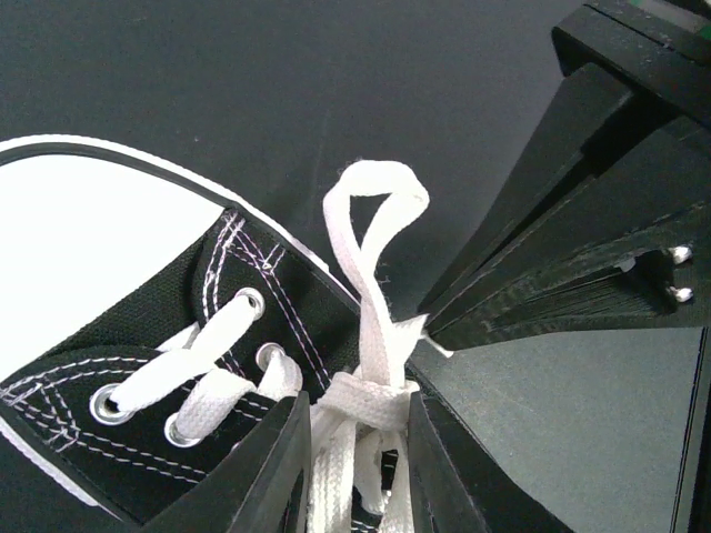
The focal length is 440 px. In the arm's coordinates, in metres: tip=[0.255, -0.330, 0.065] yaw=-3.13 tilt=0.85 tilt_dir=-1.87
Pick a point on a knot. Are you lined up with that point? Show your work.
Knot: pixel (362, 401)
Spot straight below the gripper: (359, 420)
Error right in the picture ≈ -0.001 m
Error up in the picture ≈ 0.004 m
Picture right, in the arm's axes = (cos(yaw), sin(yaw)) = (cos(-3.13), sin(-3.13)) = (-1.000, -0.012)
Picture up, in the arm's axes = (-sin(yaw), cos(yaw)) = (0.012, -1.000)
Move = error right × picture right + error up × picture up = -0.001 × (-1.000, -0.012) + 0.004 × (0.012, -1.000) = (0.001, -0.004) m
New position = tip + move = (0.255, -0.330) + (0.001, -0.004) = (0.256, -0.334) m
Length of the move = √(0.001² + (-0.004)²) = 0.004 m
Lined up (within 0.02 m)? 0.004 < 0.02, so yes
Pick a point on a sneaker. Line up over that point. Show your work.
Sneaker: pixel (144, 322)
Spot straight below the gripper: (359, 420)
Error right in the picture ≈ -0.049 m
Error up in the picture ≈ 0.023 m
Picture right, in the arm's axes = (cos(yaw), sin(yaw)) = (cos(-3.13), sin(-3.13)) = (-1.000, -0.012)
Picture up, in the arm's axes = (-sin(yaw), cos(yaw)) = (0.012, -1.000)
Move = error right × picture right + error up × picture up = -0.049 × (-1.000, -0.012) + 0.023 × (0.012, -1.000) = (0.049, -0.022) m
New position = tip + move = (0.255, -0.330) + (0.049, -0.022) = (0.304, -0.352) m
Length of the move = √(0.049² + (-0.022)²) = 0.054 m
Already lined up (within 0.02 m)? 0.054 ≥ 0.02, so no
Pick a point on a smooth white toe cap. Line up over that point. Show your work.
Smooth white toe cap: pixel (79, 244)
Spot straight below the gripper: (359, 420)
Error right in the picture ≈ -0.067 m
Error up in the picture ≈ 0.041 m
Picture right, in the arm's axes = (cos(yaw), sin(yaw)) = (cos(-3.13), sin(-3.13)) = (-1.000, -0.012)
Picture up, in the arm's axes = (-sin(yaw), cos(yaw)) = (0.012, -1.000)
Move = error right × picture right + error up × picture up = -0.067 × (-1.000, -0.012) + 0.041 × (0.012, -1.000) = (0.067, -0.040) m
New position = tip + move = (0.255, -0.330) + (0.067, -0.040) = (0.322, -0.370) m
Length of the move = √(0.067² + (-0.040)²) = 0.078 m
Already lined up (within 0.02 m)? 0.078 ≥ 0.02, so no
